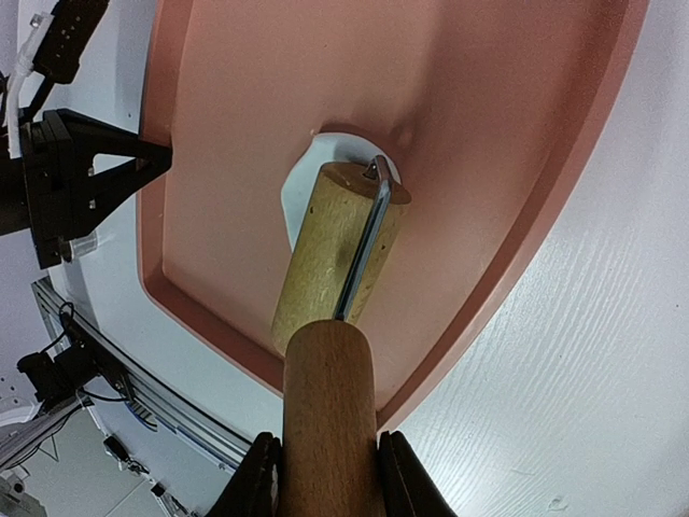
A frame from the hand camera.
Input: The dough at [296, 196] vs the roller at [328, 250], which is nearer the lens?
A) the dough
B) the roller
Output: B
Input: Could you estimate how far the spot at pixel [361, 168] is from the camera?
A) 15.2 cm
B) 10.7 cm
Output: A
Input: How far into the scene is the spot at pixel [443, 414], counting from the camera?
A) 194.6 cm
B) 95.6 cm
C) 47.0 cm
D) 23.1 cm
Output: D
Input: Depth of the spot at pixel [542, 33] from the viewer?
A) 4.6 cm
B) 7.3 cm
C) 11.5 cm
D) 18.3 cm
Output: C
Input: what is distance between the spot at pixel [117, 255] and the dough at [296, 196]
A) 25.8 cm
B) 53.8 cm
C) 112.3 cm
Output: A
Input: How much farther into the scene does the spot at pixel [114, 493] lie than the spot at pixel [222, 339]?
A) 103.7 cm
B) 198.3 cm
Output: A
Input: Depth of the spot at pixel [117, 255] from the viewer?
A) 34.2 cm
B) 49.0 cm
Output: A
